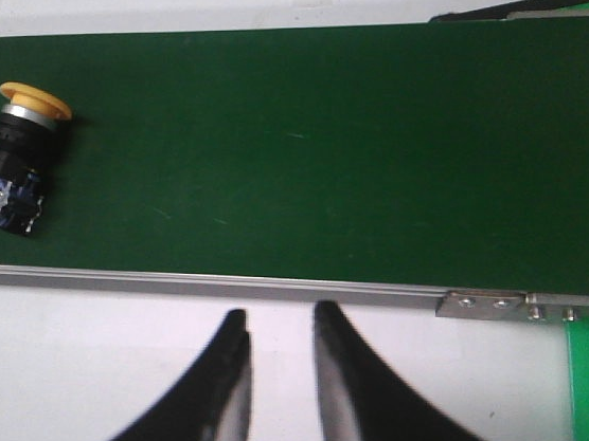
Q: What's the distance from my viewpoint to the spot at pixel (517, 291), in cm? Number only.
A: 24
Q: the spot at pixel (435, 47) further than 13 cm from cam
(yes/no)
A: Yes
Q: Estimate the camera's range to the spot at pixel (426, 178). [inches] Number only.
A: 10
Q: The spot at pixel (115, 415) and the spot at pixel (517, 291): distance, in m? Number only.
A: 0.24
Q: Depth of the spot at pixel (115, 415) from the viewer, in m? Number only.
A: 0.32
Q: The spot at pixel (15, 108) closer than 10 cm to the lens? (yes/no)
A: No
